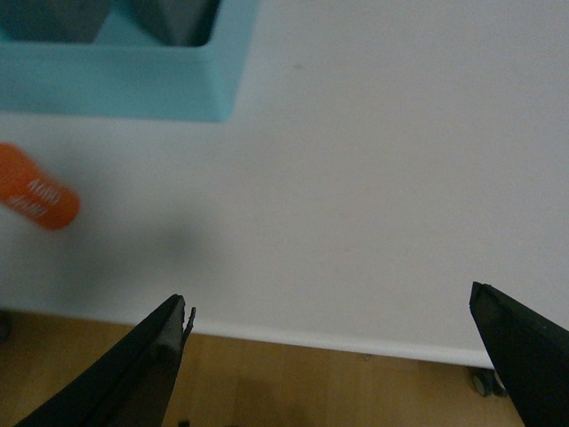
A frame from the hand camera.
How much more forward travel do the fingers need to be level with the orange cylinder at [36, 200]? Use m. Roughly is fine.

0.20 meters.

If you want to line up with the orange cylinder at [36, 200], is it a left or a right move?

Left.

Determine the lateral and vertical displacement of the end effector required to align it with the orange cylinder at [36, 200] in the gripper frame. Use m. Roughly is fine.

Left: 0.23 meters; down: 0.07 meters.

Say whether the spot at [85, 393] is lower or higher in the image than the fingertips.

Lower.

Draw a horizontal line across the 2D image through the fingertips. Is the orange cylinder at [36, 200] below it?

No.

